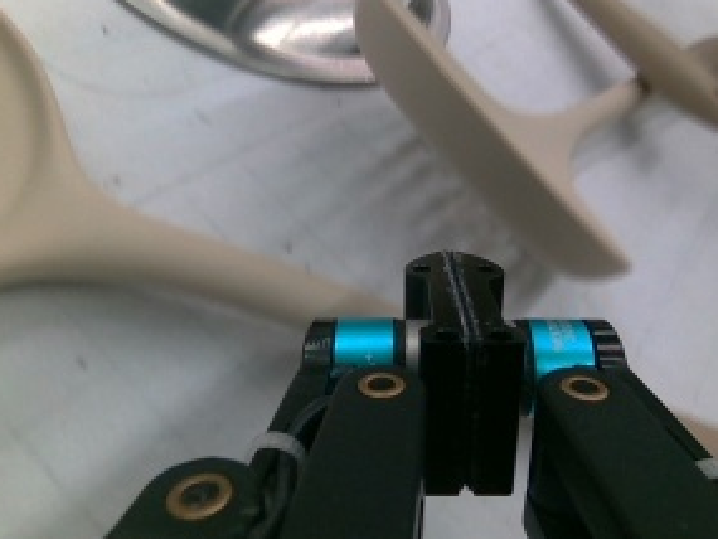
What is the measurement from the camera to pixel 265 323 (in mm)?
128

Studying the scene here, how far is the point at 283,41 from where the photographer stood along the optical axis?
0.18 m

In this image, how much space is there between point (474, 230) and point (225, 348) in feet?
0.29

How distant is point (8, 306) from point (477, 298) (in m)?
0.10

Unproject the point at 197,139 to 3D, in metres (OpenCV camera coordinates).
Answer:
(-0.044, -0.036, 0.155)

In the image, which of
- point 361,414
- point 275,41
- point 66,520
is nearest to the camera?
point 361,414

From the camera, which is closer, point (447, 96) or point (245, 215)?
point (447, 96)

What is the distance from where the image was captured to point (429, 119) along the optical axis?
116 mm

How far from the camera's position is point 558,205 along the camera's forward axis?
0.358ft

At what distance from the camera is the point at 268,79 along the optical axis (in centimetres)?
17.7

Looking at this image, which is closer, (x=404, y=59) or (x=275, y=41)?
(x=404, y=59)

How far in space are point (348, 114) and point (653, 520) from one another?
156mm

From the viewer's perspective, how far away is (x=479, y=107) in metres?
0.10

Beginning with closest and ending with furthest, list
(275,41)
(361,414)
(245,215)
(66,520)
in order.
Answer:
1. (361,414)
2. (66,520)
3. (245,215)
4. (275,41)

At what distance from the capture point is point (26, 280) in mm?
120

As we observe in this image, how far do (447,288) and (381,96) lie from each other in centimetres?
12.2

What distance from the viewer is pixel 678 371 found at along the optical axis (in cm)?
17.3

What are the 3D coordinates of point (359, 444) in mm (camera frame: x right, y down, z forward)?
(0, 19, 59)

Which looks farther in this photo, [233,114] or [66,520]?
[233,114]

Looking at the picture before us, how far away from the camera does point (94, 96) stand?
0.15 metres

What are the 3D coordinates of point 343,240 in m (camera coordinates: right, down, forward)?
(-0.004, -0.008, 0.154)

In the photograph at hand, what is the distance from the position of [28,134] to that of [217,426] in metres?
0.08

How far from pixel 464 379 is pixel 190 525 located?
1.53 inches
